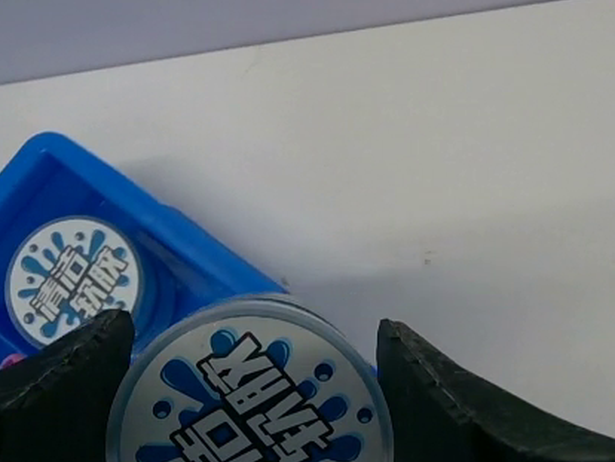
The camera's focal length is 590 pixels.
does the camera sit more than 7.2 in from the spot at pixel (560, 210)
Yep.
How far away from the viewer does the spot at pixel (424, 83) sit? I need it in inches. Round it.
Close to 14 in.
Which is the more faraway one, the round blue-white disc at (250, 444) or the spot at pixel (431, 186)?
The spot at pixel (431, 186) is the more distant one.
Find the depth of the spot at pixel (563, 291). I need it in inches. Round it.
Approximately 13 in.
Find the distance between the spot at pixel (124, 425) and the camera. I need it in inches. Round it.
About 4 in.
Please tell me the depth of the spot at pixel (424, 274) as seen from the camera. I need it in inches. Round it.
Roughly 13 in from the viewpoint.
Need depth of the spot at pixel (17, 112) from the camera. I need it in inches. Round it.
Depth: 14 in.
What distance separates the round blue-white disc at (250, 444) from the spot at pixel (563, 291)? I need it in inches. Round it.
Roughly 10 in.
